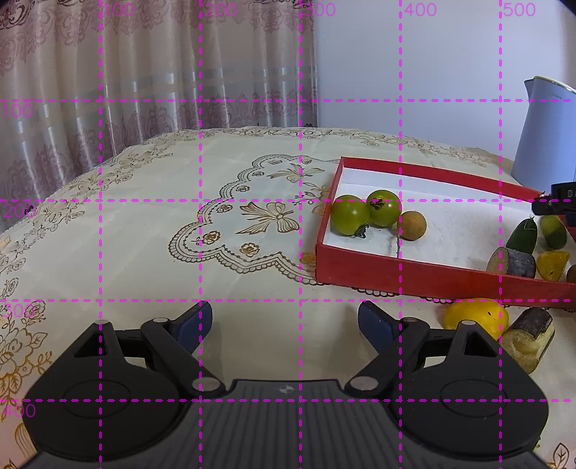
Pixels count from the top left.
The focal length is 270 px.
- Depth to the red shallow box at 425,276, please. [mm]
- 161 mm
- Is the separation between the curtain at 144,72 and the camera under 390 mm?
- Nope
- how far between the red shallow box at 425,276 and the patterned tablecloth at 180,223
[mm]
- 235 mm
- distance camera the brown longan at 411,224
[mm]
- 216 mm
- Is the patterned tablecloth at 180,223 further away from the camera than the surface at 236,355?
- Yep
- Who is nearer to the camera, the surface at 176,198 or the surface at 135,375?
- The surface at 135,375
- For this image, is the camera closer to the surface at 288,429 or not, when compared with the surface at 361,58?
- Yep
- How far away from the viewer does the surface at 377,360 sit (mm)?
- 71 mm
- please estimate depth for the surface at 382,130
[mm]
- 1144 mm
